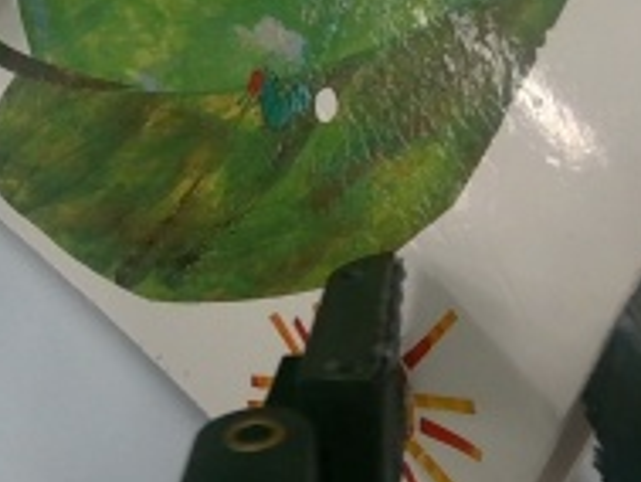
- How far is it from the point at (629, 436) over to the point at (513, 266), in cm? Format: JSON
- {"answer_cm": 2.4}
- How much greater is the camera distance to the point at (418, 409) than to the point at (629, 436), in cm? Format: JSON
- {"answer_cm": 2.2}
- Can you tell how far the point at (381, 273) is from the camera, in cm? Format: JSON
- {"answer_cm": 9.2}
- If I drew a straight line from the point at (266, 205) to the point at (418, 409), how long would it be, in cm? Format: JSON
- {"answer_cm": 4.2}
